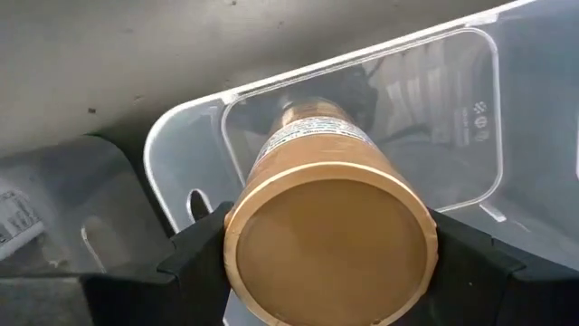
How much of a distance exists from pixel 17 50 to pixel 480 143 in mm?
296

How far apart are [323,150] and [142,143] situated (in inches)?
6.12

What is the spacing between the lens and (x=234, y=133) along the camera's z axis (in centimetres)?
19.0

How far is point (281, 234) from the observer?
0.255ft

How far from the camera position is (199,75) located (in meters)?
0.178

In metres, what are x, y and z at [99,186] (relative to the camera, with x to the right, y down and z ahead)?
(-0.097, 0.011, 0.146)

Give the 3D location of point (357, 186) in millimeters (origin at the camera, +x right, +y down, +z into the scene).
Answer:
(16, 5, 73)

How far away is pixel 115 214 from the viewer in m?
0.152

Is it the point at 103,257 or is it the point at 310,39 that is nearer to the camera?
the point at 103,257

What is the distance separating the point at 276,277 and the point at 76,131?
184mm

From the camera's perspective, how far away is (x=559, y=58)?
0.175 m

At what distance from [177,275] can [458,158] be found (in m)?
0.200

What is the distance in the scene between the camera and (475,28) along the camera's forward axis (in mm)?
169

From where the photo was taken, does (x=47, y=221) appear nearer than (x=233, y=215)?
No

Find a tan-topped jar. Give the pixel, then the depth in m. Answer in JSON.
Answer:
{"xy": [330, 237], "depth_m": 0.078}

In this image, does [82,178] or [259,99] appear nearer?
[82,178]

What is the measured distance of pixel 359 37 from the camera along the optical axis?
0.563 ft

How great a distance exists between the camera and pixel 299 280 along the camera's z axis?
0.266 ft
